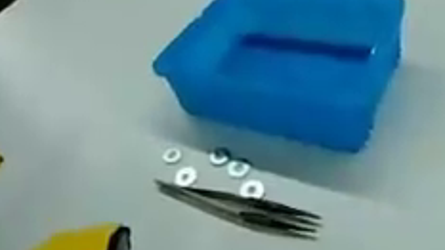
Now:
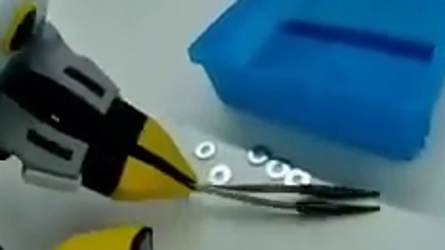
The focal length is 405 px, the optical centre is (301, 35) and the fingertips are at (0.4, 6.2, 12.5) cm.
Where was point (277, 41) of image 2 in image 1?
[235, 52]
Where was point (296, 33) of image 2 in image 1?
[252, 45]
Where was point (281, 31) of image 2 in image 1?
[238, 44]
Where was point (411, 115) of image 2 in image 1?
[355, 112]
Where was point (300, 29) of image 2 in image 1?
[255, 41]
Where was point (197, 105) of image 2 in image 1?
[162, 115]
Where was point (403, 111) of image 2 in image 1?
[349, 109]
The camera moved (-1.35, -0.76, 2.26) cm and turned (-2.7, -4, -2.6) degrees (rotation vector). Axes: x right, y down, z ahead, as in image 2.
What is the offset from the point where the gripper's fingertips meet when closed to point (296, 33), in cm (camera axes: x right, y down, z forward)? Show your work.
Same point in image 1: (252, 45)
Lens distortion: small
With the camera's turn undone = (252, 45) rotated by (2.7, 4, 2.6) degrees = (281, 24)
Shift in x = 281 - 296 = -15 px
Pixels from centre = 281 - 301 = -20 px
Depth = (focal length * move right - pixels from centre * move ahead) / shift = (405 * (-1.35) - (-20) * 2.26) / (-15) = (-546.75 - (-45.2)) / (-15) = -501.55 / (-15) = 33.4 cm
Right of the camera = (x - centre x) * depth / focal length = (296 - 301) * 33.4 / 405 = -0.4 cm
Down from the camera = (y - centre y) * depth / focal length = (33 - 35) * 33.4 / 405 = -0.2 cm
Offset = (right, down, depth) - fingertips = (-0.4, -0.2, 33.4) - (0.4, 6.2, 12.5) = (-0.8, -6.4, 20.9) cm
Between the fingers? no
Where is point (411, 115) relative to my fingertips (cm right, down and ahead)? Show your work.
Same point in image 1: (355, 112)
Lens distortion: too large to triangulate
Depth: about 20.1 cm
Right of the camera: about 5.7 cm
Down from the camera: about 4.1 cm
Offset = (right, down, depth) - fingertips = (5.7, 4.1, 20.1) - (0.4, 6.2, 12.5) = (5.3, -2.1, 7.6) cm
Between the fingers? no
